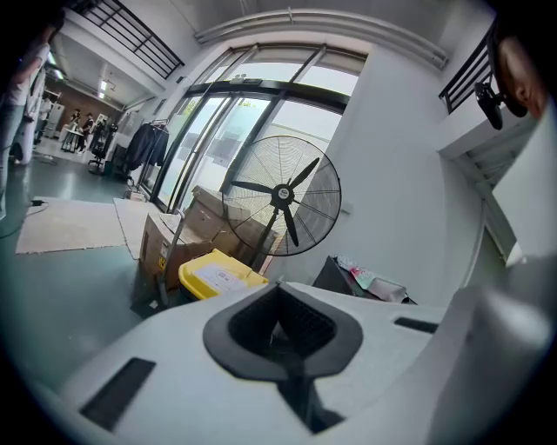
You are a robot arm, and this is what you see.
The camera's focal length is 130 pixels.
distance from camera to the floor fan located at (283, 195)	75 centimetres
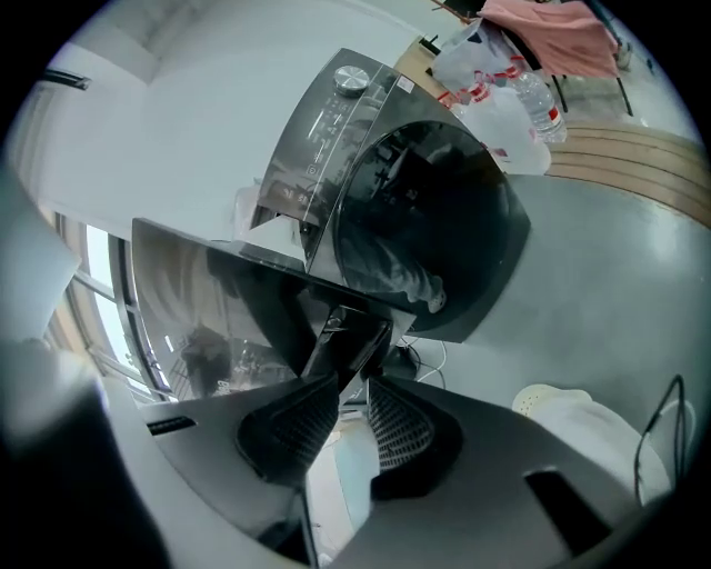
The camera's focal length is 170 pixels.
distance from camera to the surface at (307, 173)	25 centimetres
